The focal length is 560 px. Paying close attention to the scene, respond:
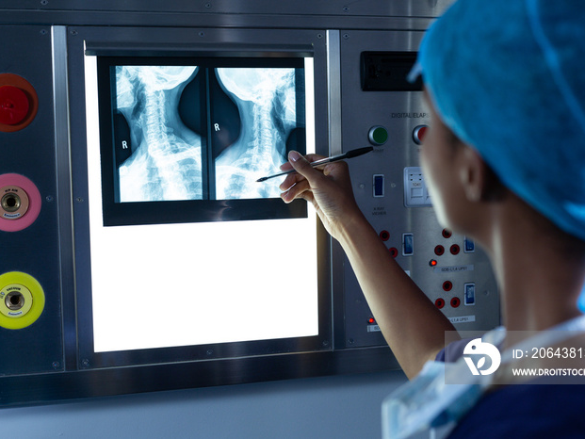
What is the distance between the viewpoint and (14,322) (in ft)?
3.67

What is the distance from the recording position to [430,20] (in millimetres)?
1284

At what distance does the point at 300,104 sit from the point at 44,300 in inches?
26.4

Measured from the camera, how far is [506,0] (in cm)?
51

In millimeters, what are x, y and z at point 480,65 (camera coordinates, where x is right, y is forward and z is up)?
(177, 525, 144)

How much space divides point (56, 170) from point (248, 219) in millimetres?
400

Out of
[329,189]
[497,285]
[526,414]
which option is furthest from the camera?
[497,285]

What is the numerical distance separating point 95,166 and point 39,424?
54 cm

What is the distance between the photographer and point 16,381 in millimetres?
1126

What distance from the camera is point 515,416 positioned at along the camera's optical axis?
52 centimetres

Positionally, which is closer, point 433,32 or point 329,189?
point 433,32

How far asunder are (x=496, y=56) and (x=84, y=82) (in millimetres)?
881

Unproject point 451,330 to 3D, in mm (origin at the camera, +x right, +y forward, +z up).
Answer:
(275, 968, -191)

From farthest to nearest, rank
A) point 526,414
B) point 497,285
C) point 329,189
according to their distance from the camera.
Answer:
point 497,285 > point 329,189 > point 526,414

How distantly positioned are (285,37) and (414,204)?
1.55ft

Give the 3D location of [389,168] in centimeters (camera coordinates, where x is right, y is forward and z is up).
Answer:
(22, 128, 12)

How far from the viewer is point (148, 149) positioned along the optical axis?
3.80 feet

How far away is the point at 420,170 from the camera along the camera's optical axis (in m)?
1.29

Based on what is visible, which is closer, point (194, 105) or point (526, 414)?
point (526, 414)

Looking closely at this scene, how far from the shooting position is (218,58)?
3.89ft

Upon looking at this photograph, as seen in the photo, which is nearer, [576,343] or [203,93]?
[576,343]

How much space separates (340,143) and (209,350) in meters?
0.53

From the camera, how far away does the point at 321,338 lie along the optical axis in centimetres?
127
